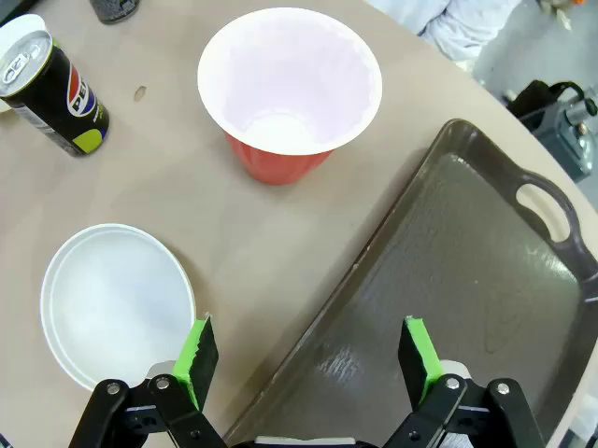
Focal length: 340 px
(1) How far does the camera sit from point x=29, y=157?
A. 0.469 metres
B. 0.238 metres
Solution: B. 0.238 metres
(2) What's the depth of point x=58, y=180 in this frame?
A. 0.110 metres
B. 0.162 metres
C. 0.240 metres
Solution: C. 0.240 metres
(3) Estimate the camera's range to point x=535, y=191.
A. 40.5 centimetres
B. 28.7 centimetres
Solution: B. 28.7 centimetres
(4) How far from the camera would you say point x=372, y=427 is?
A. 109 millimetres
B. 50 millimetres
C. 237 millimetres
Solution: C. 237 millimetres
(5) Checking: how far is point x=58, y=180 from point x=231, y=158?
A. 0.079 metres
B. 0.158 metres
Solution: B. 0.158 metres
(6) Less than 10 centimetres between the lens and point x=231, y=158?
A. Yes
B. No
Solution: B. No
